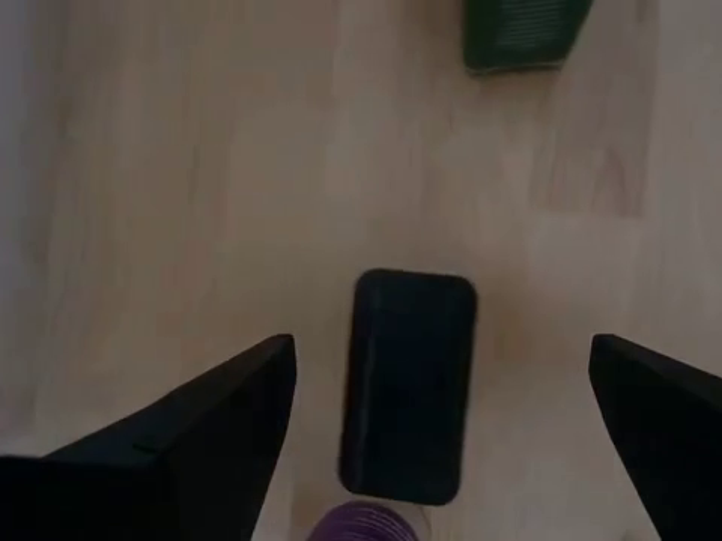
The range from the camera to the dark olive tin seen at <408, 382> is 19 centimetres.
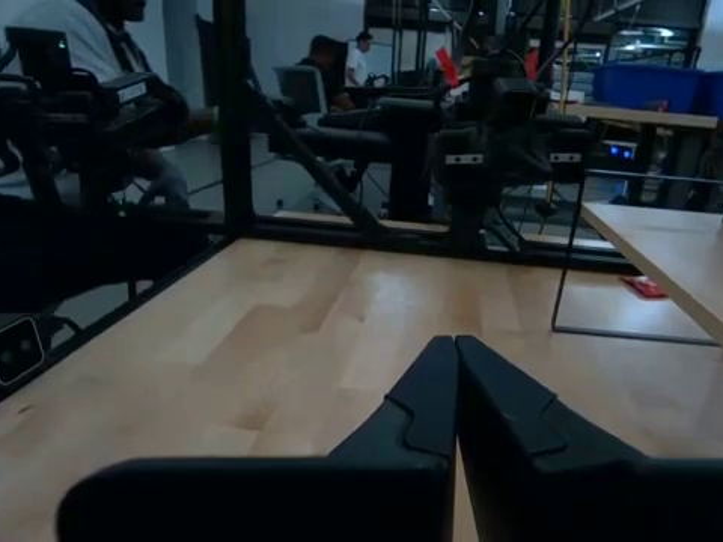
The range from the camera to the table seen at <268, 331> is 52 centimetres.
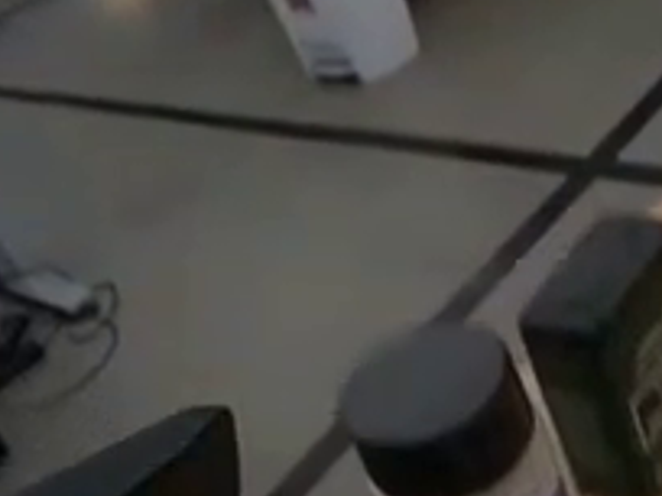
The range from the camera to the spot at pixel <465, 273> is 214 centimetres.
